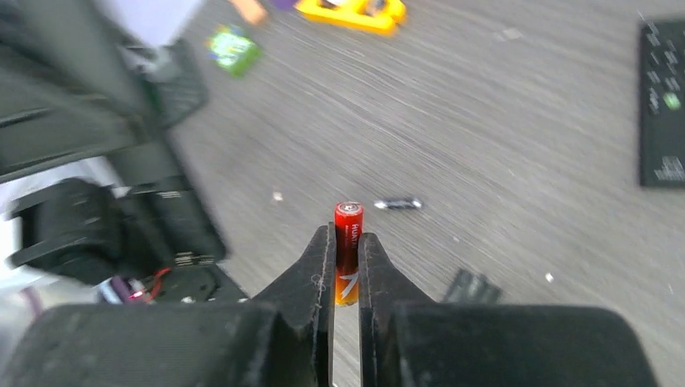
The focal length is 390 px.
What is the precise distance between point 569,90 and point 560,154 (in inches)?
2.51

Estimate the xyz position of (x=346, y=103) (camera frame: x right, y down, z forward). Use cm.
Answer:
(0.4, -10.1, 43.9)

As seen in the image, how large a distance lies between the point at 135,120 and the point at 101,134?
1.5 centimetres

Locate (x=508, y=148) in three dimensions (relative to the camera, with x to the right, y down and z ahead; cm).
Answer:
(15.4, -4.2, 35.7)

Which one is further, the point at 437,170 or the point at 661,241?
the point at 437,170

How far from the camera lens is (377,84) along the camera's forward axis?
43.0 centimetres

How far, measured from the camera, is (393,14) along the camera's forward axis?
42.9 cm

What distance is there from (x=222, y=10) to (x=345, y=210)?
0.531 meters

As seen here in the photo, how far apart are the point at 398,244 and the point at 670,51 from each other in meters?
0.282

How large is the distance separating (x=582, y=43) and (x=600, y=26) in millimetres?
22

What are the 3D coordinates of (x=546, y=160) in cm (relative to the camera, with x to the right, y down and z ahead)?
(18.1, -2.9, 34.1)

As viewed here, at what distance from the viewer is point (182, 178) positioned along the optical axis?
0.633 ft

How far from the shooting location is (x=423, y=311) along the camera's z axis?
0.034 m

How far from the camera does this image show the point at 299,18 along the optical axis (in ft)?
1.648

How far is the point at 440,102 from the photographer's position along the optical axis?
396 mm

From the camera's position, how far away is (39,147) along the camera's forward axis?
0.585ft

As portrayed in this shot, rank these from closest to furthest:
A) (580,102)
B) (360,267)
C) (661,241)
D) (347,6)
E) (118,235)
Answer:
1. (360,267)
2. (661,241)
3. (580,102)
4. (118,235)
5. (347,6)

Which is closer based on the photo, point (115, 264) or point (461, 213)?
point (461, 213)

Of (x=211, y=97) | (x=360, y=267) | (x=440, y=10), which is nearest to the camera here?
(x=360, y=267)

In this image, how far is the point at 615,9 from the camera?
356mm

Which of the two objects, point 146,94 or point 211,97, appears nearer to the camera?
point 146,94

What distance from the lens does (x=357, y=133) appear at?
422 mm

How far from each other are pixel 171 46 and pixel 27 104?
17.76 inches
